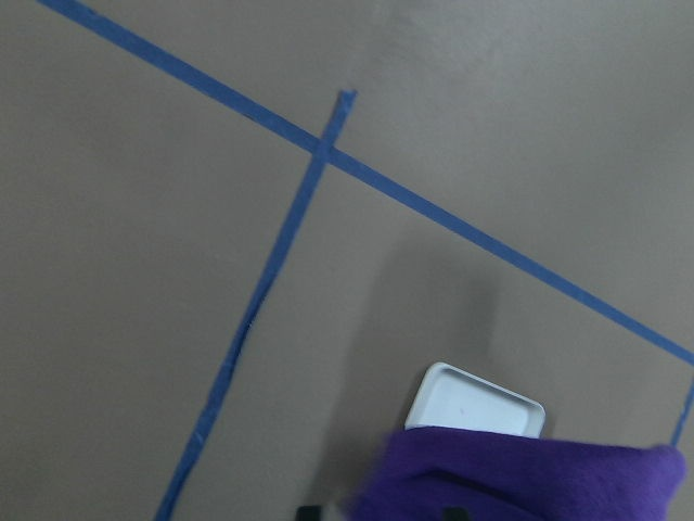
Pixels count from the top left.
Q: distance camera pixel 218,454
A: 296 millimeters.
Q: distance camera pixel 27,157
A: 245 millimeters.
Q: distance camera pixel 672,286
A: 430 millimeters.
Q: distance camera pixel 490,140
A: 344 millimeters.
